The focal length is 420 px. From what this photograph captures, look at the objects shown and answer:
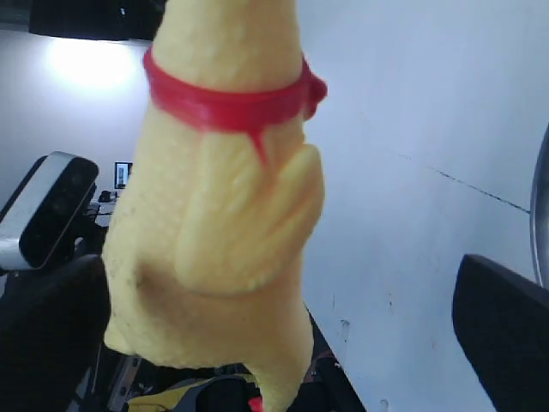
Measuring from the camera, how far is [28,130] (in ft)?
12.698

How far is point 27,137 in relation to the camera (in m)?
3.877

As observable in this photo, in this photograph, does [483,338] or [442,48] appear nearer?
[483,338]

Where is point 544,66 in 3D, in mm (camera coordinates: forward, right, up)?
(278, 176, 80)

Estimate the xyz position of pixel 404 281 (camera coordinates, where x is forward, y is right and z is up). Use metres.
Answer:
(0.426, 0.131, -0.093)

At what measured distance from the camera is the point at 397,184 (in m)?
0.441

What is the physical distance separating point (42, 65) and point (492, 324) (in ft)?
14.602

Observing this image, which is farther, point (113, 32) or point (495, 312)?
point (113, 32)

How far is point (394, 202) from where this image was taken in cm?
44.8

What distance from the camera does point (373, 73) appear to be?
50.0cm

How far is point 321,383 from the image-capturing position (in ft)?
1.905

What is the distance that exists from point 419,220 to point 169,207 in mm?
347

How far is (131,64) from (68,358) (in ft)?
14.439

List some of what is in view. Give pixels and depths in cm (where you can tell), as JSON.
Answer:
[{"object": "rubber chicken", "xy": [215, 215], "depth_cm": 9.6}, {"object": "red band", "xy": [227, 98]}, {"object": "white table", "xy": [412, 112], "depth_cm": 42.1}]

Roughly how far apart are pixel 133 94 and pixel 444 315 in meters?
4.381

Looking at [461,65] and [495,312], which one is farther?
[461,65]

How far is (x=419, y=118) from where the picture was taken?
40.9 centimetres

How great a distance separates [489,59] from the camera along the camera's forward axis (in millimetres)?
324
